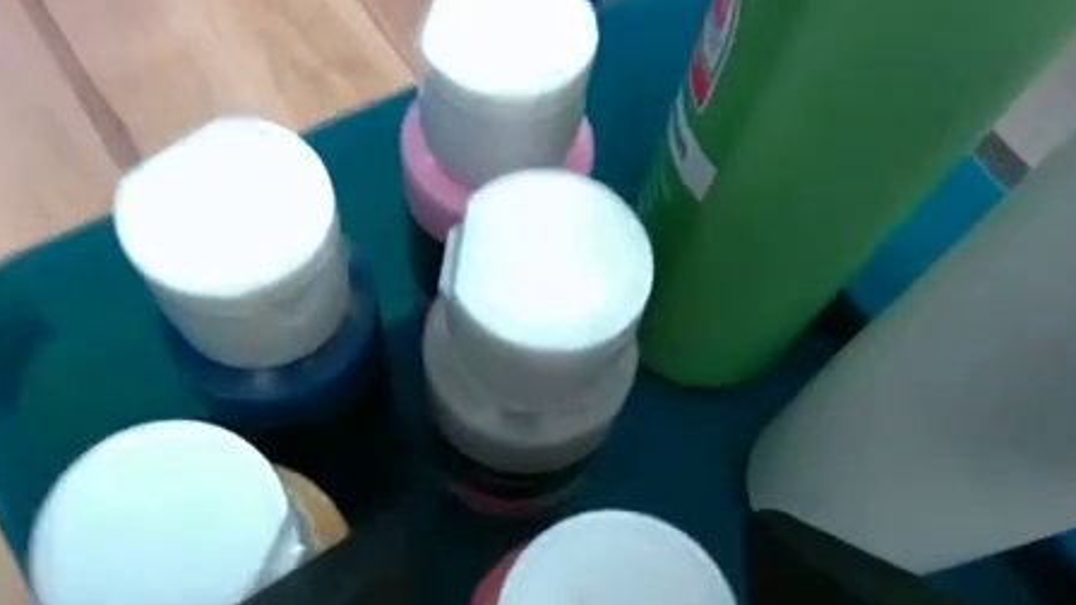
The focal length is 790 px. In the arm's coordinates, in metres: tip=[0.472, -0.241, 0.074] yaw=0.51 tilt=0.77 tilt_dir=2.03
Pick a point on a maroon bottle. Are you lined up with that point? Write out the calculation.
Maroon bottle: at (534, 294)
Where the gripper would land if lowered vertically: (599, 551)
Offset right in the picture ≈ -0.011 m
Offset up in the picture ≈ 0.026 m
Picture right, in the arm's axes = (cos(yaw), sin(yaw)) = (cos(0.51), sin(0.51)) = (0.873, 0.488)
Picture up, in the arm's axes = (-sin(yaw), cos(yaw)) = (-0.488, 0.873)
Move = offset right × picture right + offset up × picture up = -0.011 × (0.873, 0.488) + 0.026 × (-0.488, 0.873) = (-0.022, 0.017) m
Goal = tip + move = (0.472, -0.241) + (-0.022, 0.017) = (0.450, -0.224) m
Distance to move = √((-0.022)² + 0.017²) = 0.028 m
Lined up (within 0.02 m)? 0.028 ≥ 0.02, so no
